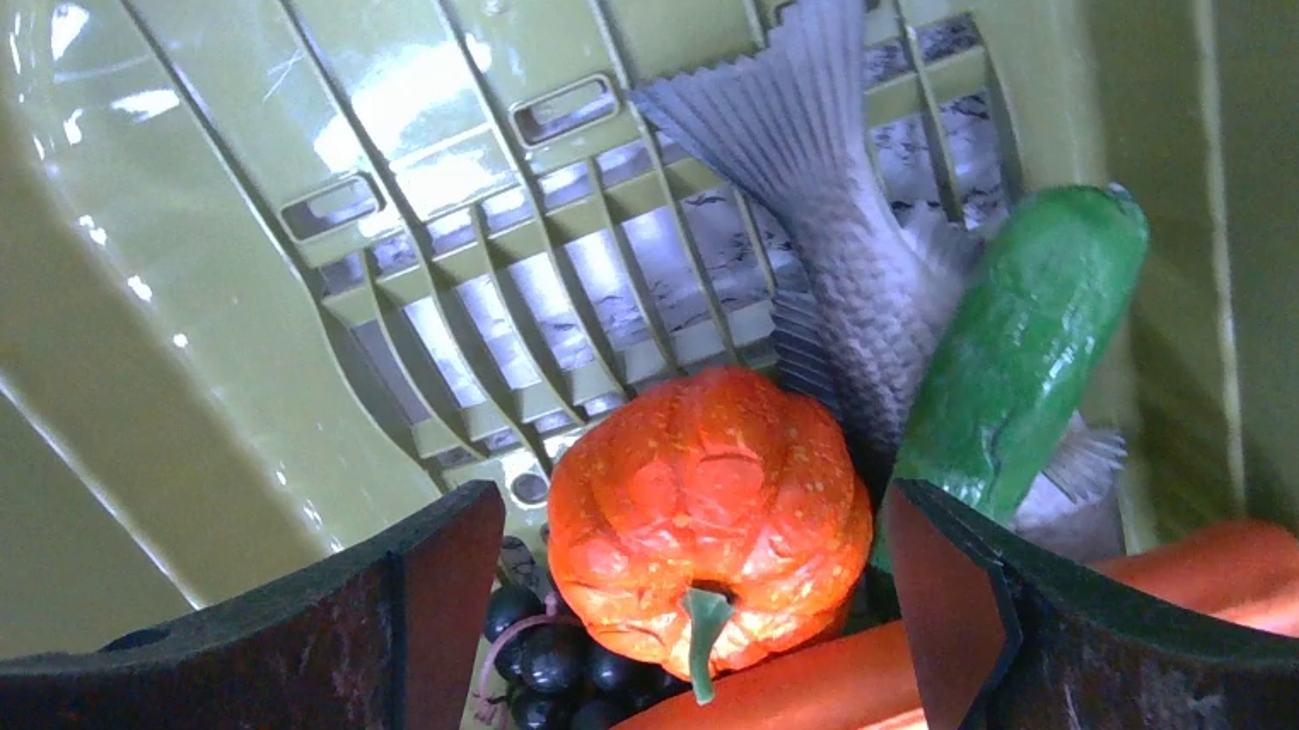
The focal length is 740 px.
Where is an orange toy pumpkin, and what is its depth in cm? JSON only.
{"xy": [710, 522], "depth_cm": 15.7}
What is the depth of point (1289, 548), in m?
0.15
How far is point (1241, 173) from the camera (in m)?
0.14
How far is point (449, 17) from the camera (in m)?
0.16
